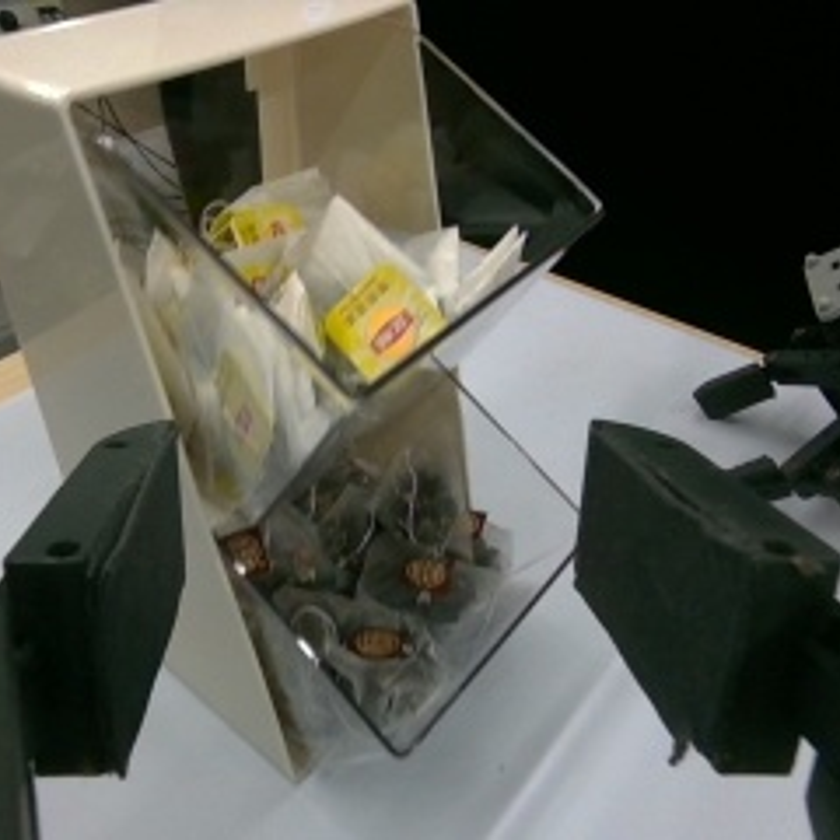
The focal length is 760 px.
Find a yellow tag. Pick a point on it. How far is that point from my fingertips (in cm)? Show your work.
Where the fingertips would meet: pixel (391, 463), depth ≈ 11.2 cm
Yellow tag: pixel (386, 320), depth ≈ 22.0 cm
Ahead = object depth - fingertip depth = 22.0 - 11.2 = 10.8 cm
Right of the fingertips ≈ 0.9 cm
Down from the fingertips ≈ -3.5 cm
Distance = sqrt(ahead^2 + right^2 + down^2) = sqrt(10.8^2 + 0.9^2 + (-3.5)^2) = 11.4 cm
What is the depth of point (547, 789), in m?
0.298
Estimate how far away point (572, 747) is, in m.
0.311
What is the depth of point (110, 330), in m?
0.210
